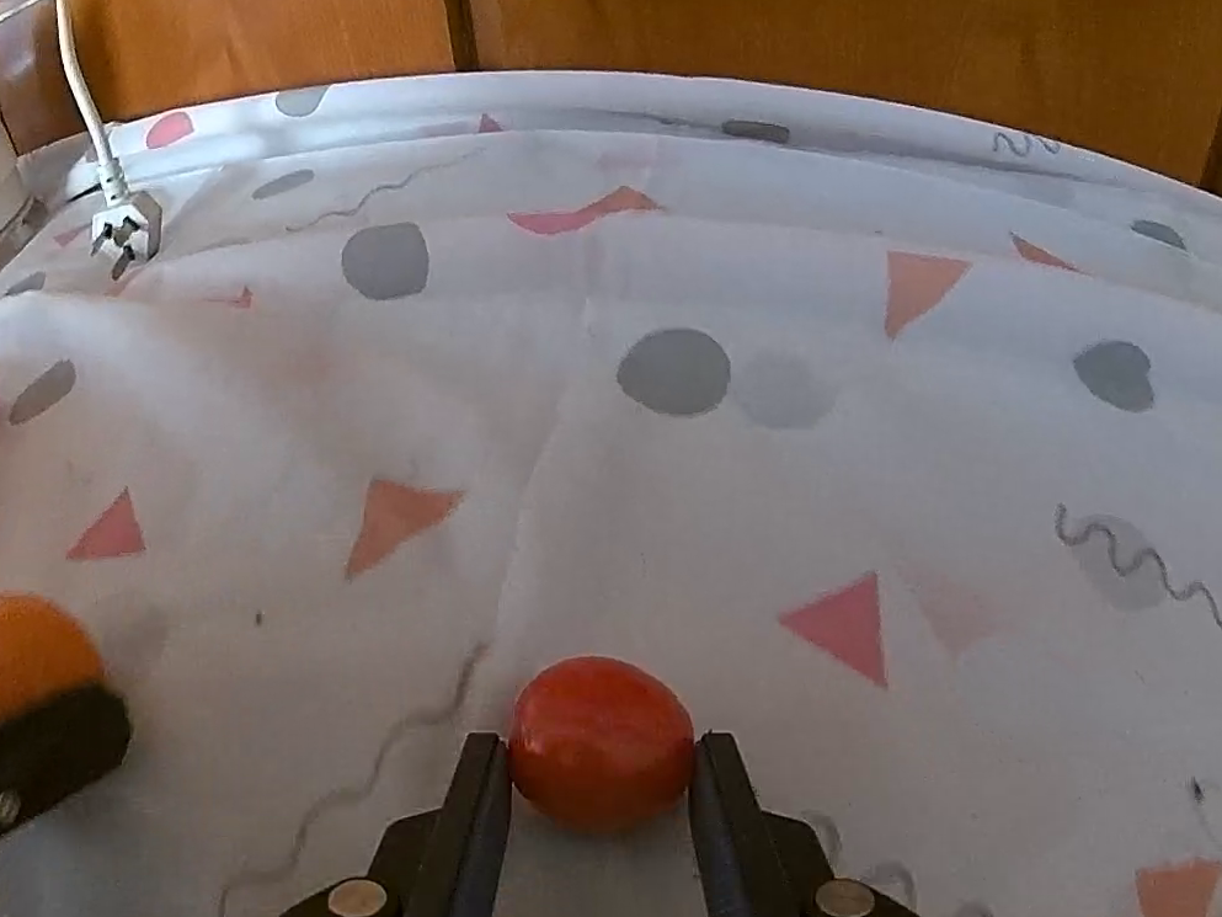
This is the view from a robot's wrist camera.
- the red tomato width, estimated: 2.8 centimetres
- the red tomato distance to camera: 10.6 centimetres
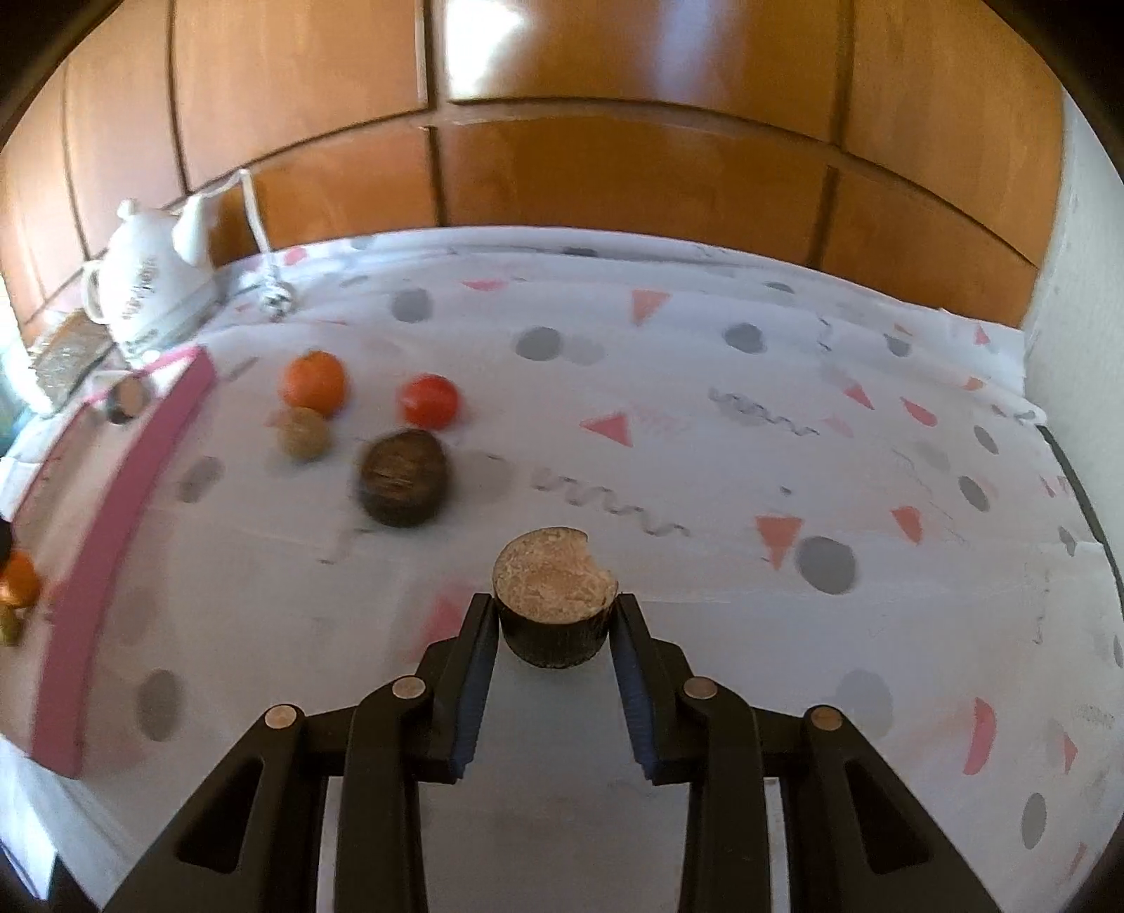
- the cut dark stub at [552, 590] width, estimated: 3.0 centimetres
- the patterned cloth distance to camera: 17.9 centimetres
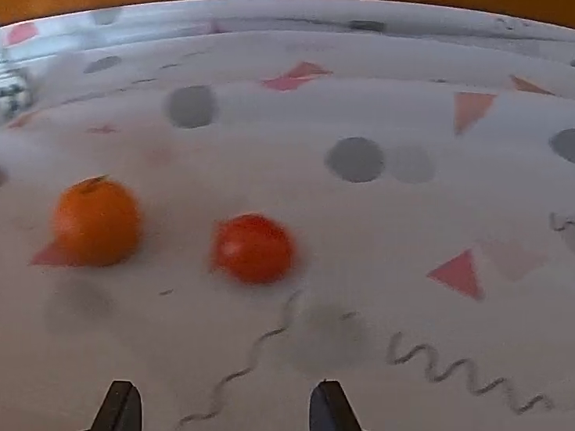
- the red tomato at [254, 249] distance to camera: 18.4 centimetres
